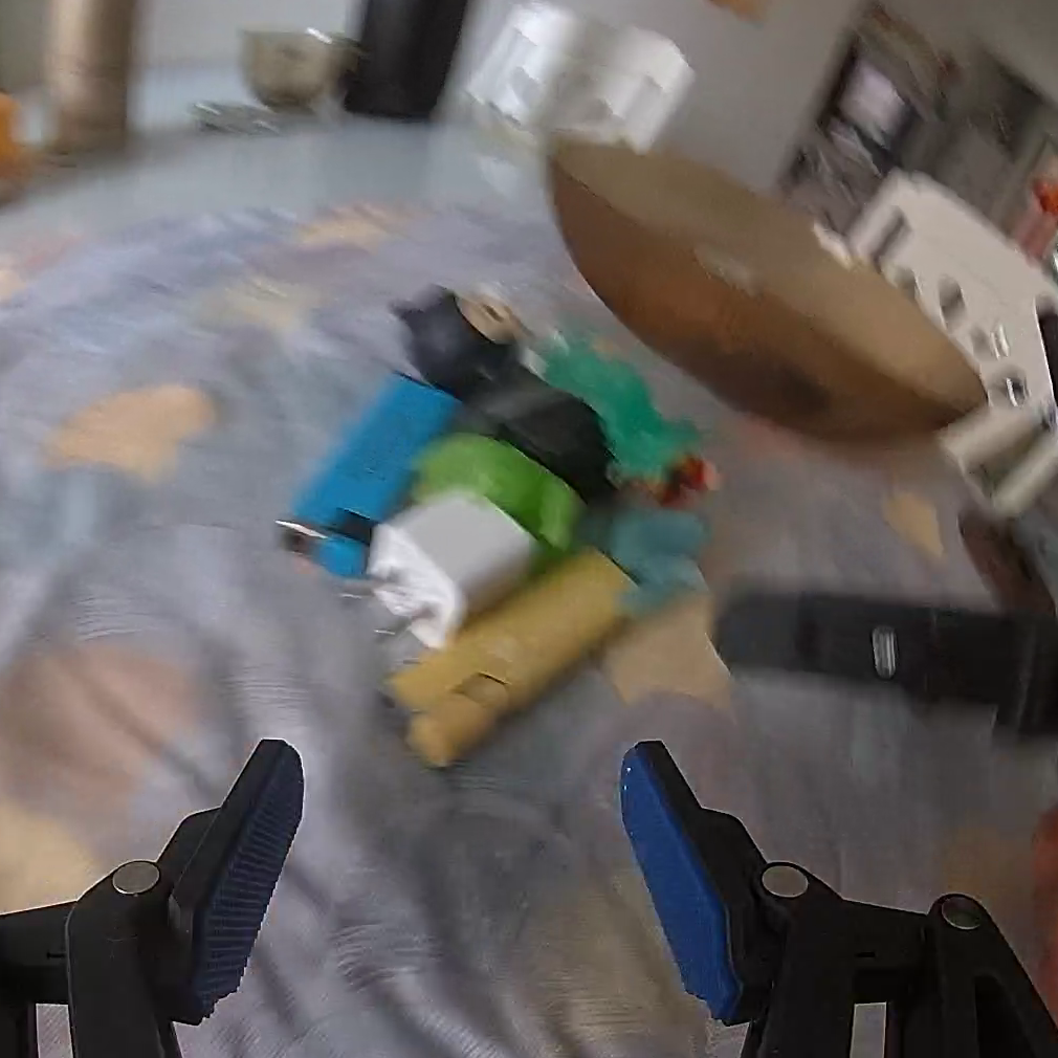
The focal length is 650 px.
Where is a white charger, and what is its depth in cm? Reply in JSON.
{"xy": [453, 555], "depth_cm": 14.8}
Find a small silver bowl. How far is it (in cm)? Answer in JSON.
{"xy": [290, 68], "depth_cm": 43.6}
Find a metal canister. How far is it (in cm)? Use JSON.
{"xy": [92, 106], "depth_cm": 30.3}
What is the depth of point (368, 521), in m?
0.168
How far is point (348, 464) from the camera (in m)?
0.178
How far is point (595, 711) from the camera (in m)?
0.162
